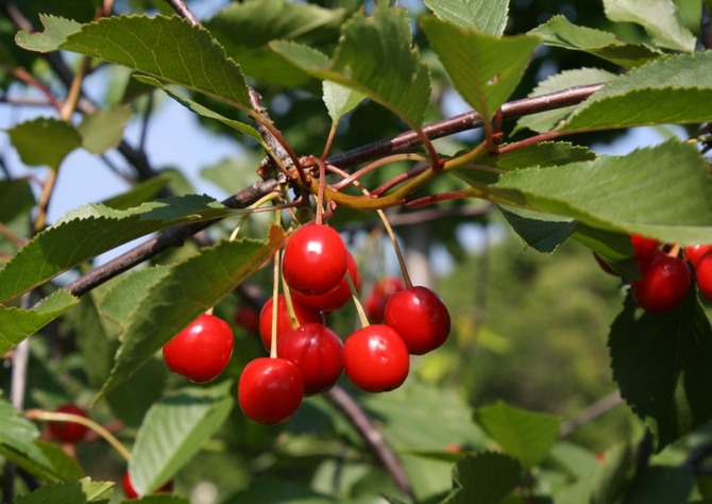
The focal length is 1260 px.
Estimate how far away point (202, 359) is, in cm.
35.2
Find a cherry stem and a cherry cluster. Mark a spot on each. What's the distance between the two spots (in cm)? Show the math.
Cherry stem: pixel (274, 305), depth ≈ 36.2 cm
Cherry cluster: pixel (323, 347), depth ≈ 35.5 cm
Gap across the image ≈ 1.8 cm
Depth gap = 36.2 - 35.5 = 0.7 cm
Straight-line distance = √(gap across the image² + depth gap²) = √(1.8² + 0.7²) = 1.9 cm
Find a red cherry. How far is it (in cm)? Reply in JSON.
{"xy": [200, 349], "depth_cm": 35.1}
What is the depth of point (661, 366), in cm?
43.0
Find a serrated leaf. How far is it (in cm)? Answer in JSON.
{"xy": [157, 53], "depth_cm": 33.0}
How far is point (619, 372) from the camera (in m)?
0.429
